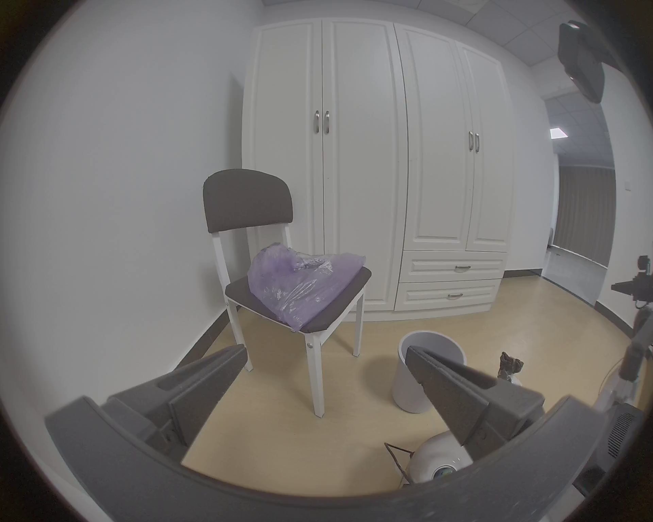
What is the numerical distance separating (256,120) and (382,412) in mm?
1334

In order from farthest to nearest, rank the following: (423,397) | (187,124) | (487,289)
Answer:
(487,289) → (187,124) → (423,397)

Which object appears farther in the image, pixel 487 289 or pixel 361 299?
pixel 487 289

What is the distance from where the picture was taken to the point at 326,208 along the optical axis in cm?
80.4

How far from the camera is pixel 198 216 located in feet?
2.437

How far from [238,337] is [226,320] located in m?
0.459

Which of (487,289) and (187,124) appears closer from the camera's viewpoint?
(187,124)

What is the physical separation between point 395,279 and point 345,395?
61.1 cm

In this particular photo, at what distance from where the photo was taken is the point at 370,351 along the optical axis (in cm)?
79.2

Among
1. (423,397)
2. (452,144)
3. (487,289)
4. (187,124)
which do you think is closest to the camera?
(423,397)

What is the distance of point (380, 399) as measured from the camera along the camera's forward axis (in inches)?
21.35

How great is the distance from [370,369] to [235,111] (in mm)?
1680

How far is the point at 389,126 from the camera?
2.176 ft

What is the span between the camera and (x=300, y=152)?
72.1 cm

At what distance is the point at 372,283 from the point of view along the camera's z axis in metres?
0.921

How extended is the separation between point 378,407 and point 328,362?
298 mm

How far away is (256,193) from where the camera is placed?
587 mm

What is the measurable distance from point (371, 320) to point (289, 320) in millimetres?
806

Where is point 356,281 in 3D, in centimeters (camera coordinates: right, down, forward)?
(9.5, 6.1, 54.4)

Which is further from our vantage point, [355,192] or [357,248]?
[357,248]

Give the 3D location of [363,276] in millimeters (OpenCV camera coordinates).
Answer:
(123, 48, 586)

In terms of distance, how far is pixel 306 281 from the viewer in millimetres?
401

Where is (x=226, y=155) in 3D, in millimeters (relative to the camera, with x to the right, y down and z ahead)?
(-607, -645, 884)
